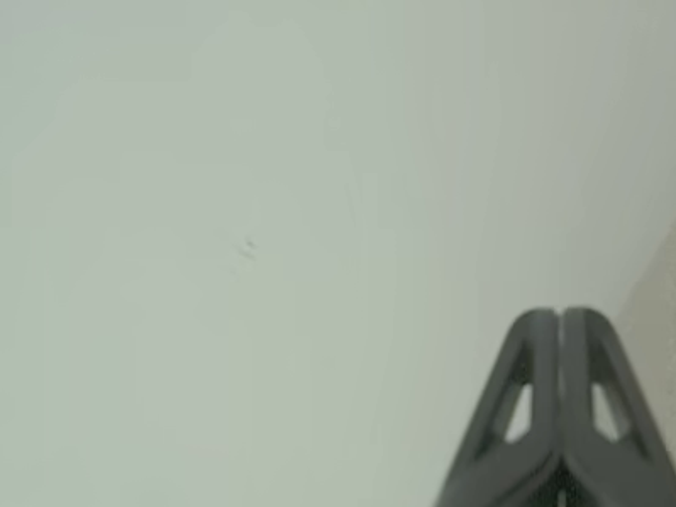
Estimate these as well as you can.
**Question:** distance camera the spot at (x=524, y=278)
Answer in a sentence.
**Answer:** Measured from the camera, the spot at (x=524, y=278) is 695 mm away.

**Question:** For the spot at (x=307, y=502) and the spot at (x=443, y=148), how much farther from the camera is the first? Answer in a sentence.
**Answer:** The additional distance from the camera to the spot at (x=307, y=502), beyond the spot at (x=443, y=148), is 248 mm.

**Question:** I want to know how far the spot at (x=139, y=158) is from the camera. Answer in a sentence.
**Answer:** The spot at (x=139, y=158) appears at a camera distance of 714 mm.

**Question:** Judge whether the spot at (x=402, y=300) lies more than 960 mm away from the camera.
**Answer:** No

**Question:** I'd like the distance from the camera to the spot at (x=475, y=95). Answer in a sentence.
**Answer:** The spot at (x=475, y=95) appears at a camera distance of 621 mm.

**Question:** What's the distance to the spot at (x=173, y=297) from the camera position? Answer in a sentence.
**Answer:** The spot at (x=173, y=297) appears at a camera distance of 782 mm.

